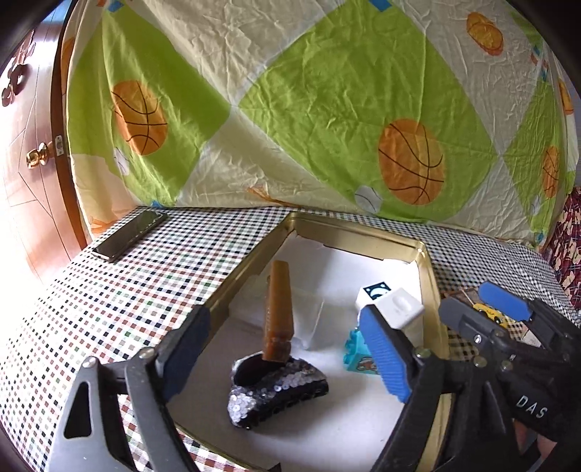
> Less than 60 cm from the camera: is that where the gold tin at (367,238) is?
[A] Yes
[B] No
A
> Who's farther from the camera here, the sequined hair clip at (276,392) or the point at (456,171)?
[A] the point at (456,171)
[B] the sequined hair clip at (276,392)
A
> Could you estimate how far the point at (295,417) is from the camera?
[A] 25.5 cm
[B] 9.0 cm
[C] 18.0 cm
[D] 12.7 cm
D
